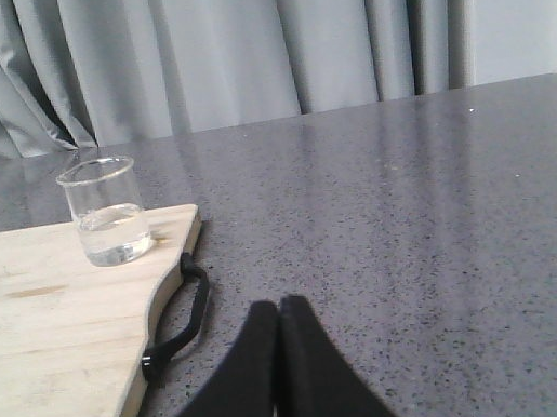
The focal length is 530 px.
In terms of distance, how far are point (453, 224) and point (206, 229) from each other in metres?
0.189

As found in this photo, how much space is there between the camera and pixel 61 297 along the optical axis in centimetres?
32.2

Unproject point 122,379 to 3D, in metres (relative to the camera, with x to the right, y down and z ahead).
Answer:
(-0.070, 0.077, 0.242)

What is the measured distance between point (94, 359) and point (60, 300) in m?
0.074

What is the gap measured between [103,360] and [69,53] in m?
0.571

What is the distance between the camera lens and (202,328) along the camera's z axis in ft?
0.980

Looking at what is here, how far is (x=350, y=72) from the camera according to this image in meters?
0.724

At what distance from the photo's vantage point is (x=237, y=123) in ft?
2.461

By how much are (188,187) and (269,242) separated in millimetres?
177

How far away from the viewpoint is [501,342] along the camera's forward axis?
0.815 ft

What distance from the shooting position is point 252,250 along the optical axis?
0.379m

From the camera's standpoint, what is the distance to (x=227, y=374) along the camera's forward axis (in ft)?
0.273

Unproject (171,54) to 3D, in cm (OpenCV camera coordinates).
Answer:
(-15.1, -21.8, 74.7)

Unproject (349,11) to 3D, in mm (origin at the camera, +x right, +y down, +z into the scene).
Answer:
(94, -260, 690)

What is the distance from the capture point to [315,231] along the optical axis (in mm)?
389

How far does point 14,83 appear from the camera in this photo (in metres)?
0.699

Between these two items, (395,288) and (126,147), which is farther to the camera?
(126,147)

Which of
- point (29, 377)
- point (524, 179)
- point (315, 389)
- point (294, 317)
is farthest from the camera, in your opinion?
point (524, 179)

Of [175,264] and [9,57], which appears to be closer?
[175,264]

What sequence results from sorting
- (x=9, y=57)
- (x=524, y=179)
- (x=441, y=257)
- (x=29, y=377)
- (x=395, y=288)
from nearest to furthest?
1. (x=29, y=377)
2. (x=395, y=288)
3. (x=441, y=257)
4. (x=524, y=179)
5. (x=9, y=57)

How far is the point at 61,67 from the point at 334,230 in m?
0.510

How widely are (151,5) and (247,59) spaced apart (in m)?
0.149

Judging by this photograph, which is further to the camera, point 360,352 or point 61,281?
point 61,281
